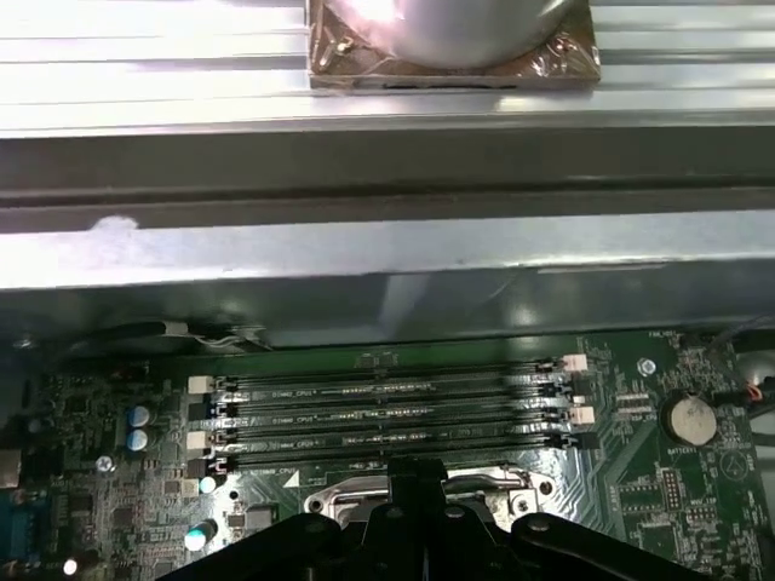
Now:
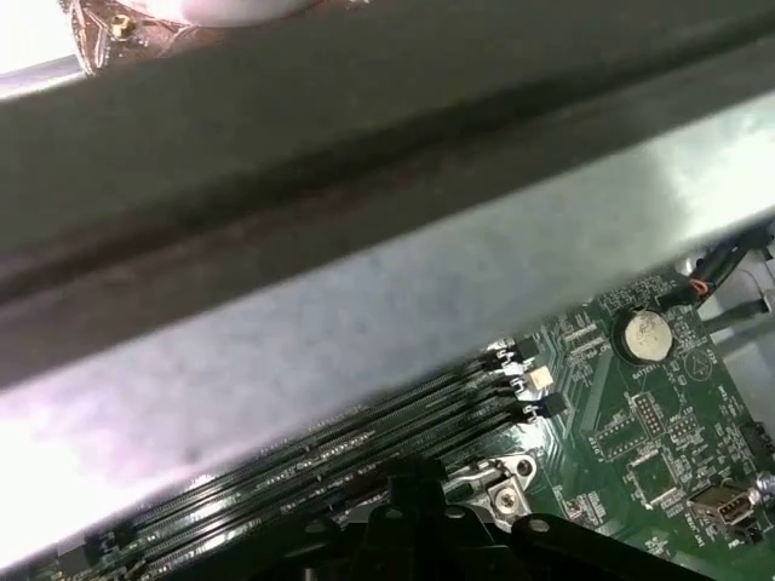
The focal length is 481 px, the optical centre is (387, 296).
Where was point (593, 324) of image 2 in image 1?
[646, 394]
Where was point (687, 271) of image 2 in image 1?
[752, 382]
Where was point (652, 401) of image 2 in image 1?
[679, 478]
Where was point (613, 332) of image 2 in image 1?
[662, 407]
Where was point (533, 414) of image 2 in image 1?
[568, 443]
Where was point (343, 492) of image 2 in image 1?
[394, 445]
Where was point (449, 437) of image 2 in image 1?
[492, 437]
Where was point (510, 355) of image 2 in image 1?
[565, 389]
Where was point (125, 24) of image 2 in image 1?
[348, 44]
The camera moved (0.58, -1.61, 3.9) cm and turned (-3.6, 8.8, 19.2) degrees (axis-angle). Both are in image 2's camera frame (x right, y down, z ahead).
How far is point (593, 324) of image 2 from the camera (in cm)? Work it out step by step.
In image 1: (646, 394)
Lens distortion: small
With the camera's turn undone = (646, 394) rotated by (3.6, -8.8, -19.2) degrees = (569, 286)
Disparity in y = 286 - 324 = -38 px
Pixels from centre = 286 - 296 = -10 px
Depth = (focal length × move down - pixels from centre × move ahead) / disparity = (481 × (-1.61) - (-10) × 3.9) / (-38) = (-774.41 - (-39)) / (-38) = -735.41 / (-38) = 19.4 cm
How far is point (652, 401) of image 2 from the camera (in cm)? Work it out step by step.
In image 1: (679, 478)
Lens distortion: small
With the camera's turn undone = (679, 478) rotated by (3.6, -8.8, -19.2) degrees = (617, 348)
Disparity in y = 348 - 401 = -53 px
Pixels from centre = 348 - 296 = 52 px
Depth = (focal length × move down - pixels from centre × move ahead) / disparity = (481 × (-1.61) - 52 × 3.9) / (-53) = (-774.41 - 202.8) / (-53) = -977.21 / (-53) = 18.4 cm
